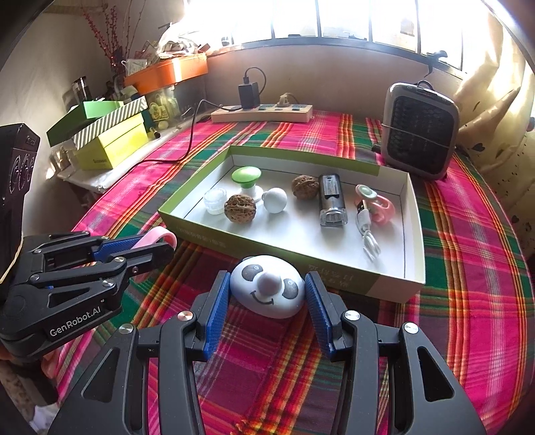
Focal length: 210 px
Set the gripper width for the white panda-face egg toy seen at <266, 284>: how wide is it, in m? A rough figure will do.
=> 0.04 m
